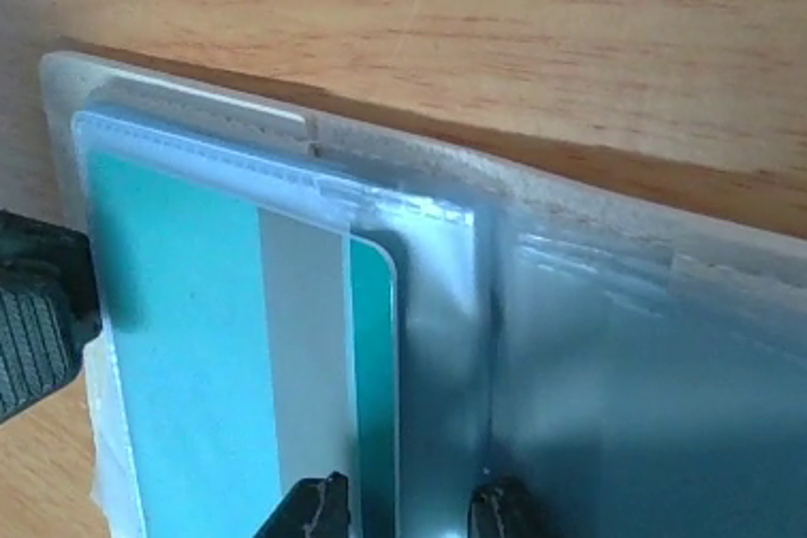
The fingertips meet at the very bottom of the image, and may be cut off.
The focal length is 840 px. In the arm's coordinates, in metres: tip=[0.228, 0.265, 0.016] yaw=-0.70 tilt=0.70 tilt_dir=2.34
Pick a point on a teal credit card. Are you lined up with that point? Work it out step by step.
Teal credit card: pixel (250, 317)
Spot straight below the gripper: (409, 522)
Offset right in the picture ≈ -0.025 m
Offset up in the picture ≈ 0.018 m
Picture right, in the arm's axes = (cos(yaw), sin(yaw)) = (cos(-0.70), sin(-0.70)) = (0.765, -0.644)
Picture up, in the arm's axes = (-sin(yaw), cos(yaw)) = (0.644, 0.765)
Move = offset right × picture right + offset up × picture up = -0.025 × (0.765, -0.644) + 0.018 × (0.644, 0.765) = (-0.008, 0.030) m
Goal = tip + move = (0.228, 0.265) + (-0.008, 0.030) = (0.220, 0.295) m
Distance to move = √((-0.008)² + 0.030²) = 0.031 m
Lined up (within 0.02 m)? 0.031 ≥ 0.02, so no
